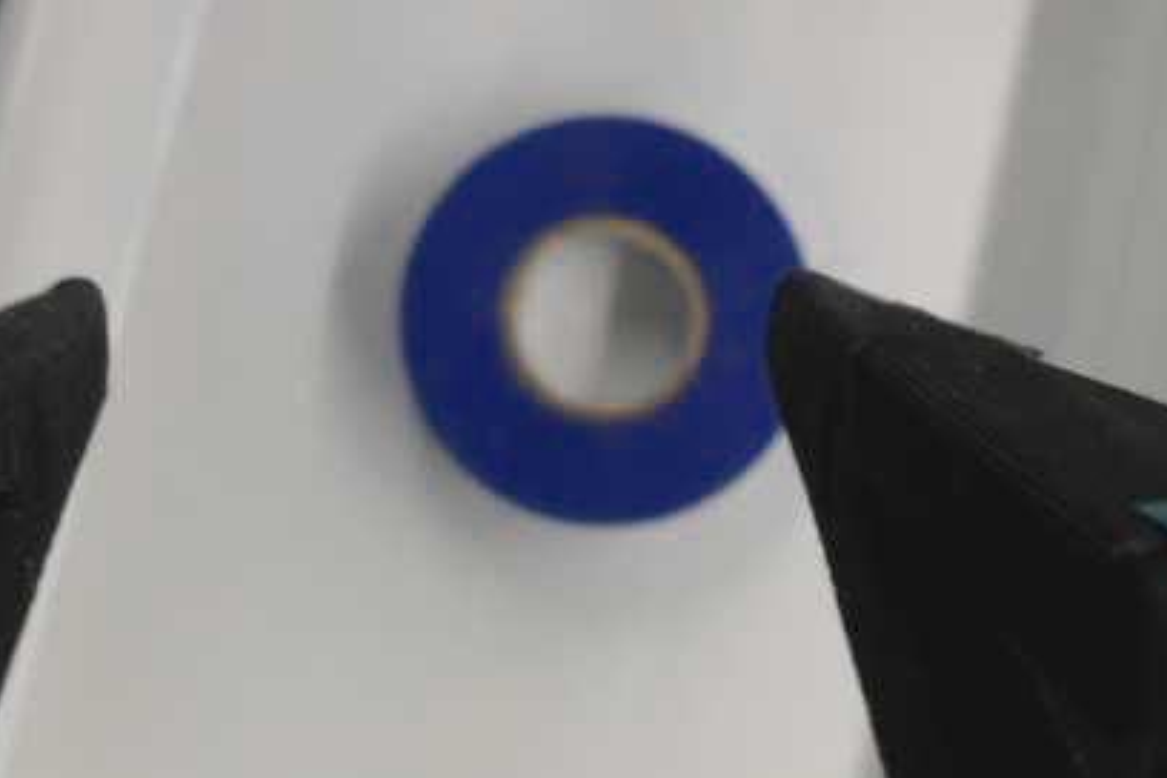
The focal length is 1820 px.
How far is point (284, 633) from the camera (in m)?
0.351
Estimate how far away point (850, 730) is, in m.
0.338
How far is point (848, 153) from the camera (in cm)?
35.0
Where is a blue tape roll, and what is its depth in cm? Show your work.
Position in the image: (587, 467)
Edge pixels: (568, 519), (622, 117)
Apparent span = √((622 − 568)² + (519 − 117)²) = 406 px
Physical span ≈ 7.4 cm
Depth = focal length × physical span / apparent span = 1820 × 7.4 / 406 = 33.2 cm
